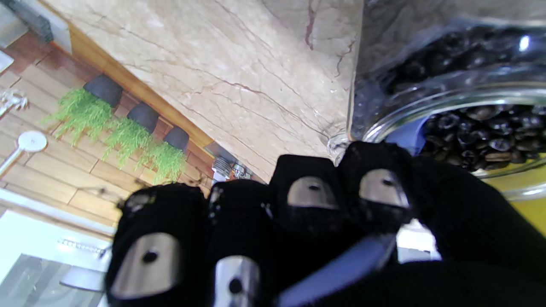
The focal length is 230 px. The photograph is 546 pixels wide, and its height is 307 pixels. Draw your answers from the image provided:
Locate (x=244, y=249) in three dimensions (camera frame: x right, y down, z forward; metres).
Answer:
(-0.009, 0.030, 0.071)

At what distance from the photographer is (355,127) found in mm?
131

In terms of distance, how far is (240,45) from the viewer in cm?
25.4

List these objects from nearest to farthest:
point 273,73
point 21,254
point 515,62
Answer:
point 515,62 < point 273,73 < point 21,254

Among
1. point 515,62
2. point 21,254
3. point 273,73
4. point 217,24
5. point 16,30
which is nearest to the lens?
point 515,62

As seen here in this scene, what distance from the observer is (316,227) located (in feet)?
0.264

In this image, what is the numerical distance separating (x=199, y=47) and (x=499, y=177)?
0.293 meters

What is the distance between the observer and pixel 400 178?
93mm

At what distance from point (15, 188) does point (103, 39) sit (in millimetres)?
239

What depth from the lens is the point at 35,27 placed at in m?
0.365

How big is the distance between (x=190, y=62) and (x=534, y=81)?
30.7 centimetres

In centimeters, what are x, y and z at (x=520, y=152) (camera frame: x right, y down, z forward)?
(13.4, 0.0, 12.3)

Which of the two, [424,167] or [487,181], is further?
[487,181]

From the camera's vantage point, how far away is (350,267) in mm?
74

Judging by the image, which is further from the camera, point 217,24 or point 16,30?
point 16,30

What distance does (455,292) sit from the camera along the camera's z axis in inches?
2.19

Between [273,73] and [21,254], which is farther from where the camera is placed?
[21,254]

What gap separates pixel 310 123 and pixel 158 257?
29.4cm

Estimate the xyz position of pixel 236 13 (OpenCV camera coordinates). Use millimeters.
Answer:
(-35, -134, 225)

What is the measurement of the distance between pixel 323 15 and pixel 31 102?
0.434m

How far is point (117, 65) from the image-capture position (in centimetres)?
44.4

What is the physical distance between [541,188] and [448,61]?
86 mm

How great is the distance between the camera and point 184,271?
67 millimetres
